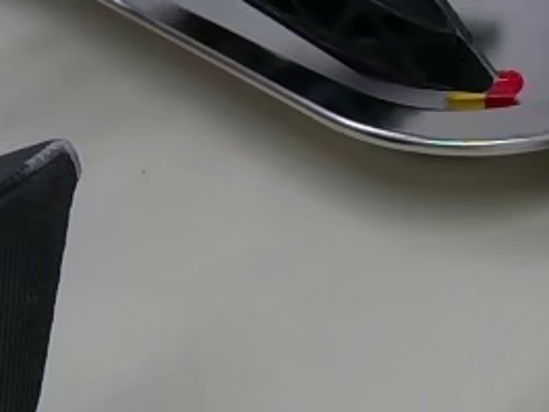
The camera sees pixel x=525, y=278 at a depth of 17cm.
Looking through the camera, pixel x=423, y=377 is about 15cm away.
As the crow flies, pixel x=303, y=274 to pixel x=56, y=25 is 15cm.
Measured point to point, pixel x=496, y=311 and pixel x=525, y=278 are 1cm apart.
Going straight from pixel x=338, y=125 to pixel x=423, y=377 covers 6cm.
The z-distance from the camera to pixel x=338, y=125 is 19cm.
